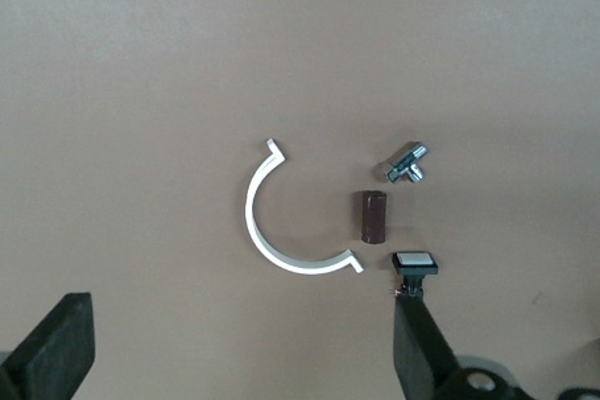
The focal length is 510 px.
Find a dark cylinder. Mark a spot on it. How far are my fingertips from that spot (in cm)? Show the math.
Where the fingertips would meet: at (243, 324), depth ≈ 16.4 cm
Dark cylinder: at (372, 198), depth ≈ 62.4 cm
Forward = object depth - fingertip depth = 62.4 - 16.4 = 46.0 cm
Right of the fingertips ≈ 12.8 cm
Down from the fingertips ≈ 2.0 cm
Straight-line distance = √(forward² + right² + down²) = √(46.0² + 12.8² + 2.0²) = 47.8 cm
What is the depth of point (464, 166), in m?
0.64
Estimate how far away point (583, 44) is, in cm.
62.3
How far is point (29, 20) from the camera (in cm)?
60.2
